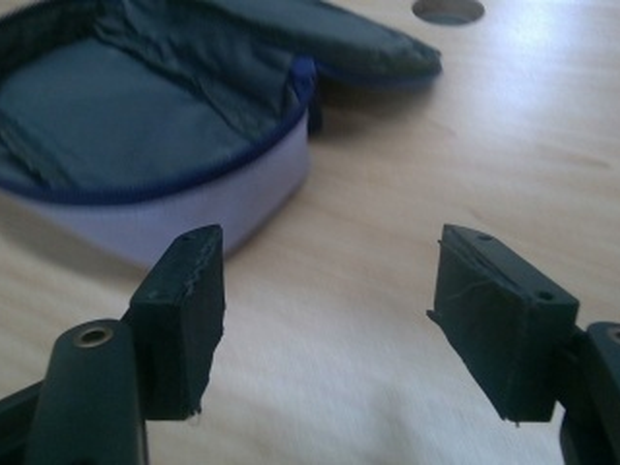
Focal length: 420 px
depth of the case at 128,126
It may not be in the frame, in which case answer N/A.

About 8.7 in.

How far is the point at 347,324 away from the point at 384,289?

About 0.8 in.

